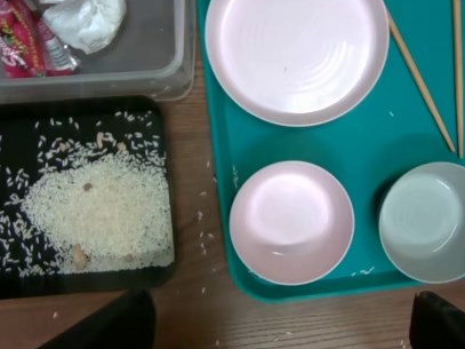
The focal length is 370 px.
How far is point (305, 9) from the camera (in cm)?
38.8
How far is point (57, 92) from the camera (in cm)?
30.7
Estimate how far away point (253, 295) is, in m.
0.389
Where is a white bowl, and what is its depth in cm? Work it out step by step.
Pixel: (439, 207)
Endpoints: (438, 163), (438, 282)
Apparent span = 282 − 163 = 119 px
Physical span ≈ 11.9 cm
Depth = focal length × physical span / apparent span = 370 × 11.9 / 119 = 37.0 cm
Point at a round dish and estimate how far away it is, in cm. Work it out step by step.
Pixel: (297, 31)
Endpoints: (206, 47), (387, 47)
Apparent span = 387 − 206 = 181 px
Physical span ≈ 18.5 cm
Depth = focal length × physical span / apparent span = 370 × 18.5 / 181 = 37.8 cm
